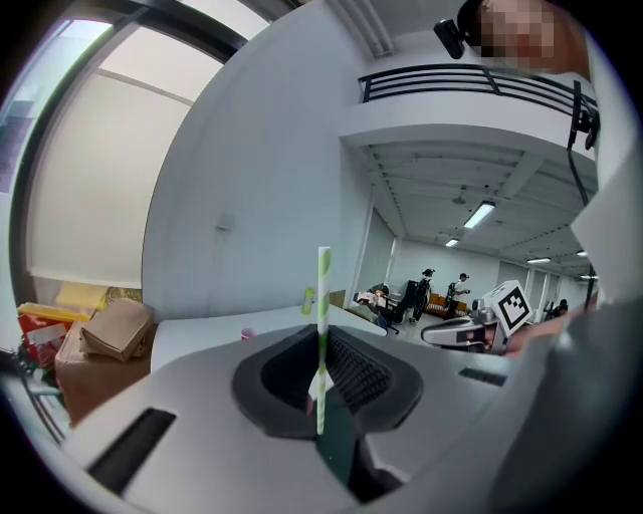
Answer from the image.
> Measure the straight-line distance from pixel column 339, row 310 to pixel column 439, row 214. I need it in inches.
roughly 144.4in
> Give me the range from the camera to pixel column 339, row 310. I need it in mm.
roughly 1134mm
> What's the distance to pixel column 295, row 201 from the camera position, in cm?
roughly 106.7cm
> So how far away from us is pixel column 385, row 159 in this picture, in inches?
roughly 73.5in
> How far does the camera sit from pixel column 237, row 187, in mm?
roughly 708mm
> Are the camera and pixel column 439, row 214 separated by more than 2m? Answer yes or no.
yes
